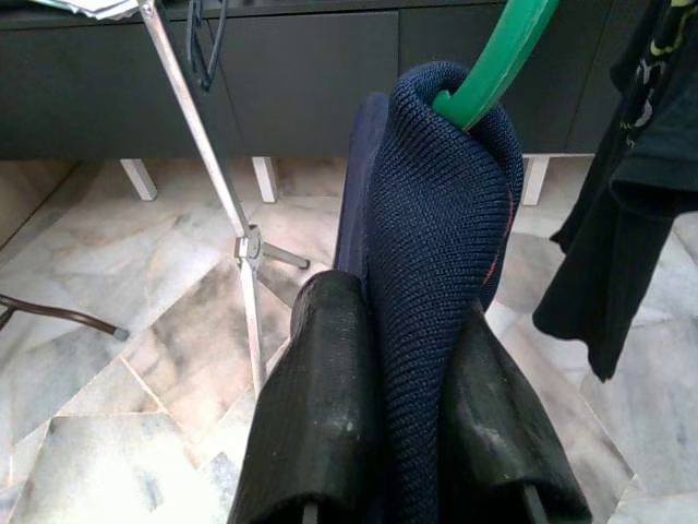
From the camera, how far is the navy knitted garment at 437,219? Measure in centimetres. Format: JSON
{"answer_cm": 6.6}
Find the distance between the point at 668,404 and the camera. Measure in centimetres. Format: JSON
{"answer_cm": 77.9}
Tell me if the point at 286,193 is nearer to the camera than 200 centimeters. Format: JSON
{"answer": true}
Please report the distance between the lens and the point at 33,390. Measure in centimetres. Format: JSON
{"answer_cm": 90.8}
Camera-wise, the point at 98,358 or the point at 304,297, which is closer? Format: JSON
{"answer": "point at 304,297"}
